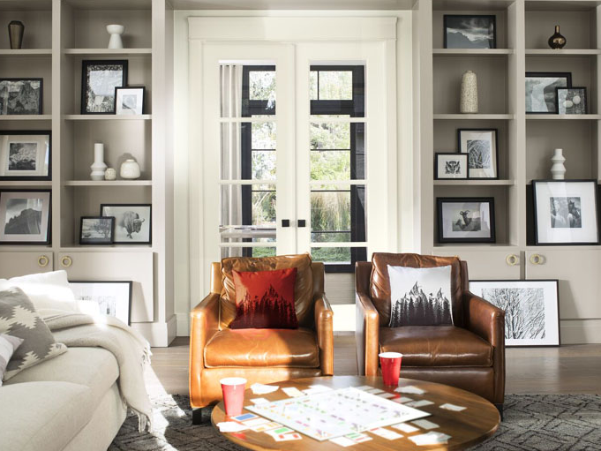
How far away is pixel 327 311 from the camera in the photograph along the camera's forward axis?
11.0ft

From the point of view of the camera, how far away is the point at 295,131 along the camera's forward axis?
542cm

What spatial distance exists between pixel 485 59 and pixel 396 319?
8.62 ft

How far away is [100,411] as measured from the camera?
2.75m

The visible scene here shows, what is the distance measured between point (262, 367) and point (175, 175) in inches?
98.6

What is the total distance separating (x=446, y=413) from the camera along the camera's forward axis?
7.69 feet

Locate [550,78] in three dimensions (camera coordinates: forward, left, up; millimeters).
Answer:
(5256, -1984, 1164)

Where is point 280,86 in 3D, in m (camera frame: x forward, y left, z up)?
(5.38, 0.16, 1.12)

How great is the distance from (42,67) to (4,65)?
0.96 ft

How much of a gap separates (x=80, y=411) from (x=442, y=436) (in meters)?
1.26

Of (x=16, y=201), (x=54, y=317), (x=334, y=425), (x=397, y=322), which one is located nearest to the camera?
(x=334, y=425)

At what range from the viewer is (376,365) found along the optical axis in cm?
334

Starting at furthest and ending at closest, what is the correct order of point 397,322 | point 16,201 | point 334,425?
point 16,201 → point 397,322 → point 334,425

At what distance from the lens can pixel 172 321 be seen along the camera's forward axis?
5.24 metres

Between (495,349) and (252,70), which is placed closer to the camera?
(495,349)

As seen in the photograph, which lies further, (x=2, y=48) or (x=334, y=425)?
(x=2, y=48)

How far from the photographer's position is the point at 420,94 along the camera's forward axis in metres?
4.99

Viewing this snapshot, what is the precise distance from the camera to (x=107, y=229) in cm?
525

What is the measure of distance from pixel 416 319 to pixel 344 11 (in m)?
2.80

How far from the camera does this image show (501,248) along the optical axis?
5004 millimetres

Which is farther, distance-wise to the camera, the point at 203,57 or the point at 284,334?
the point at 203,57

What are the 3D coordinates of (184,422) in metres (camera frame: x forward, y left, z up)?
(3.28, 0.57, -0.96)

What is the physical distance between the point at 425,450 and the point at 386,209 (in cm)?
353
